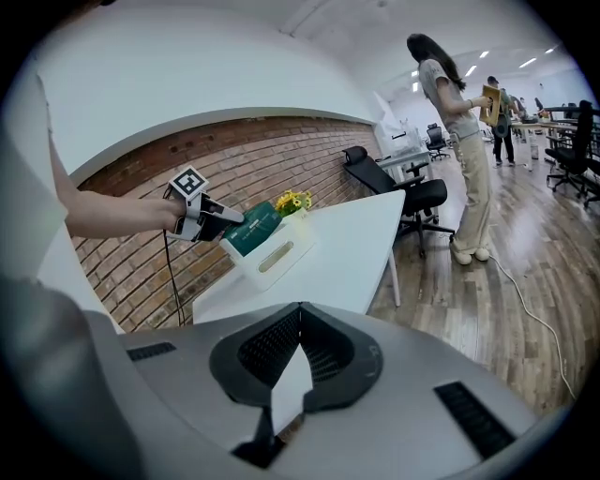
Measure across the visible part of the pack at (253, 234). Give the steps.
Physical size ~ 6.7 cm
Edge pixels: (243, 222), (261, 242)
Apparent size = sqrt((261 - 243)**2 + (242 - 222)**2) = 27 px
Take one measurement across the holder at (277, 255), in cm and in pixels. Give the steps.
Physical size ~ 19.6 cm
Edge pixels: (240, 268), (295, 218)
Apparent size = sqrt((295 - 240)**2 + (268 - 218)**2) = 74 px
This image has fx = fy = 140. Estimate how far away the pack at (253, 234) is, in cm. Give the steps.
Depth = focal length * physical size / apparent size = 140 * 6.7 / 27 = 34.7 cm
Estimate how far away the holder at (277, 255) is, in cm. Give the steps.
Depth = focal length * physical size / apparent size = 140 * 19.6 / 74 = 37.1 cm
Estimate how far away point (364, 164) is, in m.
1.24
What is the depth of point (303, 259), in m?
0.39
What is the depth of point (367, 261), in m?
0.26
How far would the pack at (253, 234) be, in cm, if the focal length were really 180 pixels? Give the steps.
Depth = focal length * physical size / apparent size = 180 * 6.7 / 27 = 44.7 cm
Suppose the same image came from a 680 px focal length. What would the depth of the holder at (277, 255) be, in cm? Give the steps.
Depth = focal length * physical size / apparent size = 680 * 19.6 / 74 = 180.1 cm
